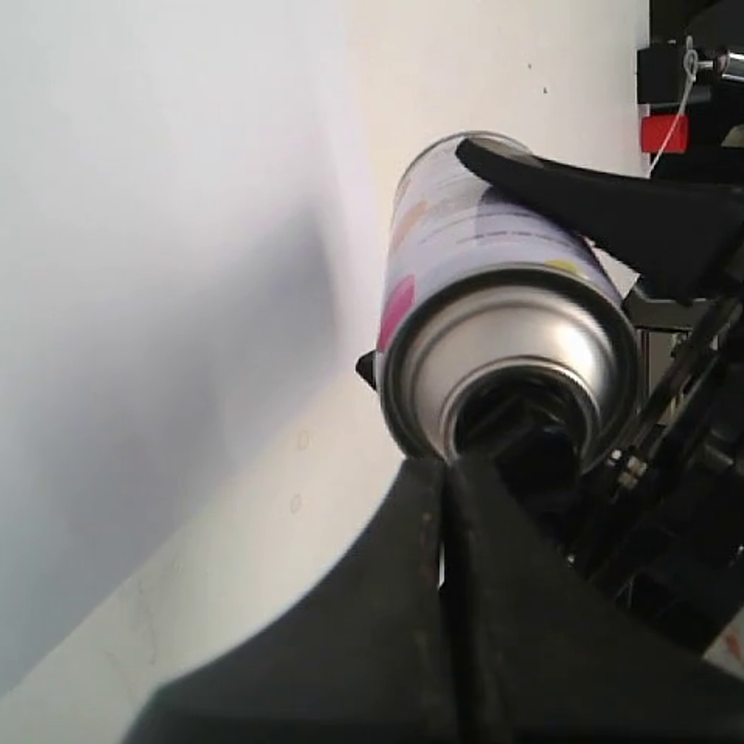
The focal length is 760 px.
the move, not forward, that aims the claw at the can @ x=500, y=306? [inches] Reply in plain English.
0.4 inches to the right and 1.0 inches up in the gripper's frame.
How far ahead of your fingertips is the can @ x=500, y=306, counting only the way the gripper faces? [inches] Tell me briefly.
About 1.7 inches, forward only.
